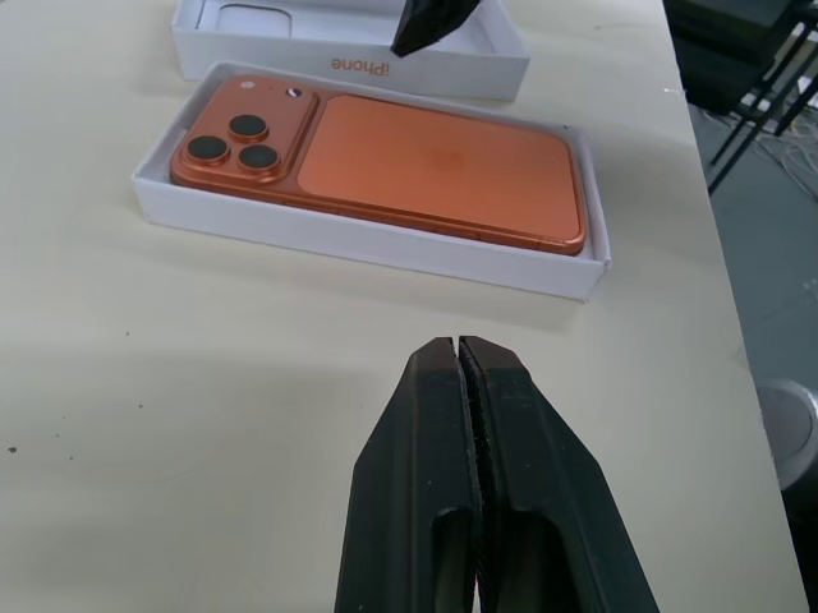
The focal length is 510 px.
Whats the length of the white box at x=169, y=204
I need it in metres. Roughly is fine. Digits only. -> 0.17
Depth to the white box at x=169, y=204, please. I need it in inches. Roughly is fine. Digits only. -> 7
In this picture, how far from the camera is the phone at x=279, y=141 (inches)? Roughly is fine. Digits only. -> 8
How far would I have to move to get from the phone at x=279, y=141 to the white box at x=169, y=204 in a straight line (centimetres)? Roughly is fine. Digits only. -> 5
